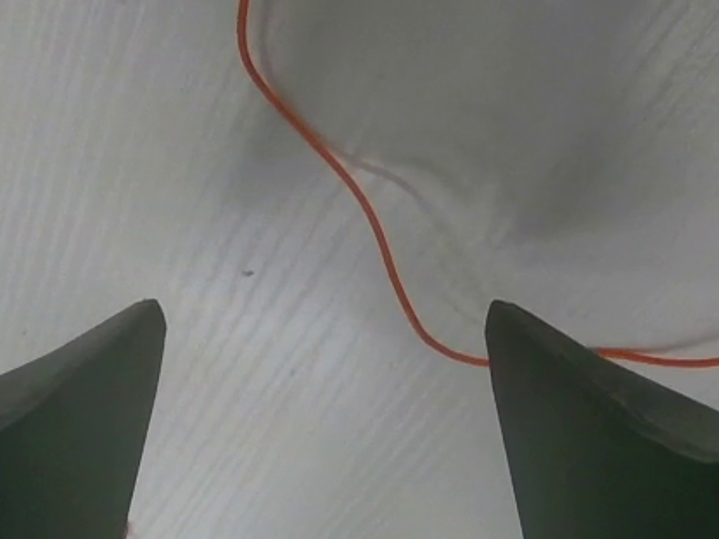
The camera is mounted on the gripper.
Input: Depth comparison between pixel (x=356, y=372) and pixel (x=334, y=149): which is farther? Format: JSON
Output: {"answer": "pixel (x=356, y=372)"}
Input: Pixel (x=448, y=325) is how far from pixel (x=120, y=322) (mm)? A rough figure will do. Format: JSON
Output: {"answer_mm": 93}
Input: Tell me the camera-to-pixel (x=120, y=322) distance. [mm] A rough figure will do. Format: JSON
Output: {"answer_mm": 126}
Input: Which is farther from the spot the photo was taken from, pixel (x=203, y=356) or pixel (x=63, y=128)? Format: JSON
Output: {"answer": "pixel (x=203, y=356)"}
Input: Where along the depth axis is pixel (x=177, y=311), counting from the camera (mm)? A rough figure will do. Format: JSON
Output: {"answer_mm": 204}
